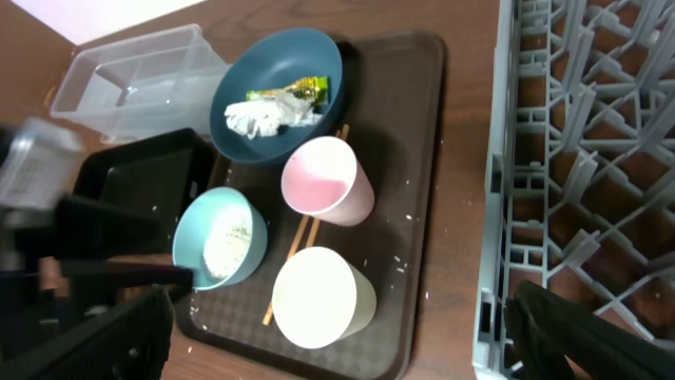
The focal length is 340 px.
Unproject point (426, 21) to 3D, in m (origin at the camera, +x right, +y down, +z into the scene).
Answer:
(0.118, -0.214, 0.436)

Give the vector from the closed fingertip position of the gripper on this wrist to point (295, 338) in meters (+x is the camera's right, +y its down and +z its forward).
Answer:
(-0.030, 0.083, 0.175)

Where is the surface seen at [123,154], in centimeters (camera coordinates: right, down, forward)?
(-36.2, -5.8, 58.5)

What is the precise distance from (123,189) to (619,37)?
69.4 cm

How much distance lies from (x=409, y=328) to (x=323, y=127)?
23.2 cm

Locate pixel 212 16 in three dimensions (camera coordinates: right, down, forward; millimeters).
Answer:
(-239, -337, 666)

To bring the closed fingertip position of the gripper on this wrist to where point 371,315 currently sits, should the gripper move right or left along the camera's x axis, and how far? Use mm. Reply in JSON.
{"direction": "right", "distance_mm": 35}

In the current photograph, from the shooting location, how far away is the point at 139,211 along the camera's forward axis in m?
0.539

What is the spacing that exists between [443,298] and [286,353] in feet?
0.560

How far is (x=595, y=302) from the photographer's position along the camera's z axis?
262mm

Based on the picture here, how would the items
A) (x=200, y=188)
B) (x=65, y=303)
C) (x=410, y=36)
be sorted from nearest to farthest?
(x=65, y=303)
(x=410, y=36)
(x=200, y=188)

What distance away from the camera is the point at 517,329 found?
0.083 m

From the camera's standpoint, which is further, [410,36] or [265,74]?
[265,74]

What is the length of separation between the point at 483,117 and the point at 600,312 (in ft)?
0.660

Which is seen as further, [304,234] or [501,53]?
[304,234]

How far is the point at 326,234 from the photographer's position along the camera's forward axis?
1.258ft

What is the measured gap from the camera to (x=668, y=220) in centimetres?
25.3

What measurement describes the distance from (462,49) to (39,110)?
100.1 centimetres

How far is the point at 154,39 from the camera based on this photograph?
0.525m

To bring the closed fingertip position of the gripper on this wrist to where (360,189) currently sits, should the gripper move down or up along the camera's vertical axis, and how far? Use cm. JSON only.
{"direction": "up", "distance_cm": 3.4}

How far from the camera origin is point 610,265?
0.261 m

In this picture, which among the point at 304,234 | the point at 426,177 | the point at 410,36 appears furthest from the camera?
the point at 410,36

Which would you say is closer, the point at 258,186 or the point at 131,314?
the point at 131,314

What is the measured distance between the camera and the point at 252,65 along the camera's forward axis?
0.492 metres

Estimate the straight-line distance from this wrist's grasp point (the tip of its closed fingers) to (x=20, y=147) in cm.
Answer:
18.1

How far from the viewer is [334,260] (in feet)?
0.914

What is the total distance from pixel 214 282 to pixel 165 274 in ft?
0.671
